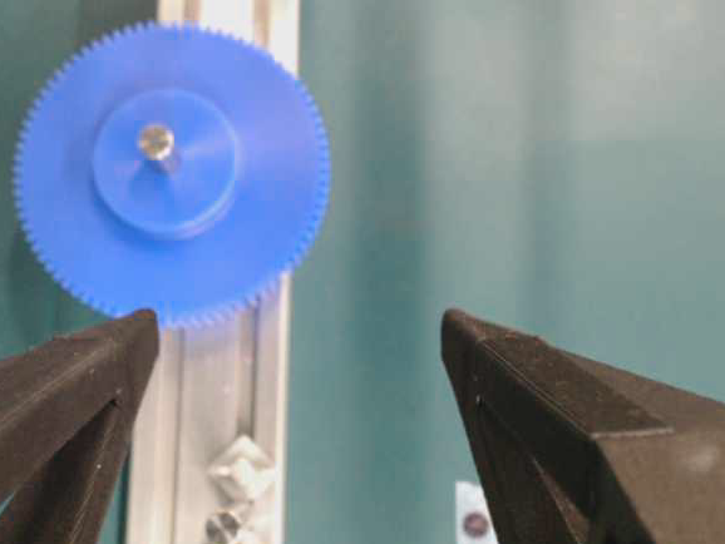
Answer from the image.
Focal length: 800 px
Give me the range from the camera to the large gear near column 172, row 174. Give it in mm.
296 millimetres
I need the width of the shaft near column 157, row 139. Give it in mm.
12 millimetres
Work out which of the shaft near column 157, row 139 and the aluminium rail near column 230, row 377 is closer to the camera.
the shaft
